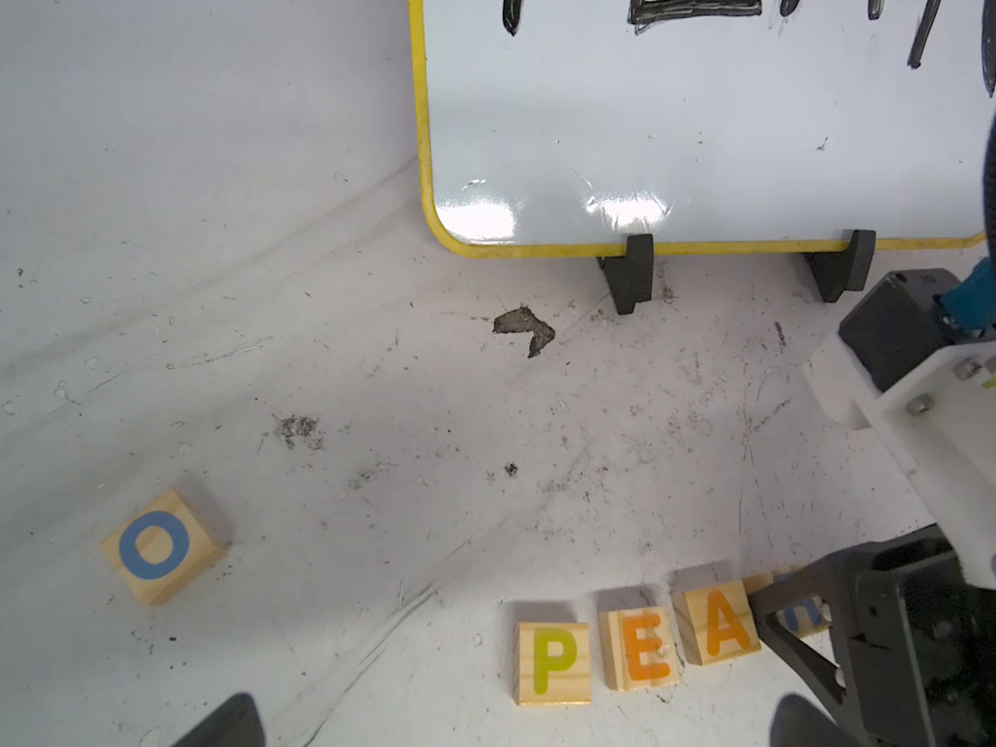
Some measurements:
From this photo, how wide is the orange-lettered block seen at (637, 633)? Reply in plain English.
Approximately 3.2 cm.

